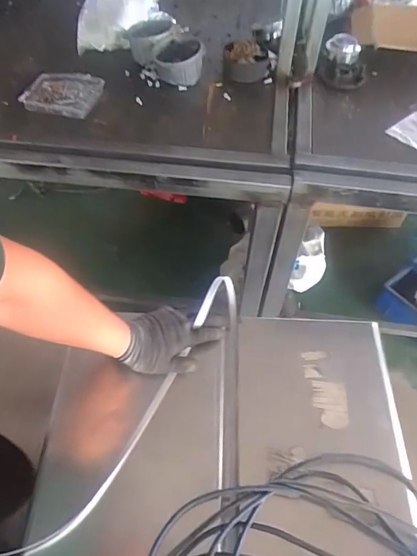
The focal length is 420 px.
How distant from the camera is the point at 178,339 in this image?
712 millimetres

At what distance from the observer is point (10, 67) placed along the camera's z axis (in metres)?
1.16

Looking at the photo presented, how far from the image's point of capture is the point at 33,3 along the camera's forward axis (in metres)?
1.41

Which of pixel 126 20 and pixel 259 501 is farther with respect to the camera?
pixel 126 20

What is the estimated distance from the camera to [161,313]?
0.74m

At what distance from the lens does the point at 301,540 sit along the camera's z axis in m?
0.57

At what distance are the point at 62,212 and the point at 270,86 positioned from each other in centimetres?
112.5

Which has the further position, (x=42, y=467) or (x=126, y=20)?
(x=126, y=20)

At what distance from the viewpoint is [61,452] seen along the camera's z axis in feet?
2.69

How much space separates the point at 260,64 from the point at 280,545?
41.19 inches

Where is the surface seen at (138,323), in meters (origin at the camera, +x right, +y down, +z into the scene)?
(-0.120, 0.078, 0.724)

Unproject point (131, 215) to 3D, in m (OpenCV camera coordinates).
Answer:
(-0.347, -0.284, 1.905)

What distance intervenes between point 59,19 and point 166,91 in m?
0.55

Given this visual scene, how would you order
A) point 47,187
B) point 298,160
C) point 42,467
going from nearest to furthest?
point 42,467 → point 298,160 → point 47,187

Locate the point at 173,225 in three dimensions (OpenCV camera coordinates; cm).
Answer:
(-15.6, -23.2, 186.8)

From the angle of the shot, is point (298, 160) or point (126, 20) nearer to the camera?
point (298, 160)

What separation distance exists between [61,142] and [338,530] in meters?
0.95

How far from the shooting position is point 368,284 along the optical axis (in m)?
1.56

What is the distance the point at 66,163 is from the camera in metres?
0.93

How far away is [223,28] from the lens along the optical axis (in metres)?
1.27

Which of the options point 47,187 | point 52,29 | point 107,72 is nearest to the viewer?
point 107,72

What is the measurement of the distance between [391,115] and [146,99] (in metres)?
0.62

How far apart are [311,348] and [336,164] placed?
0.43m
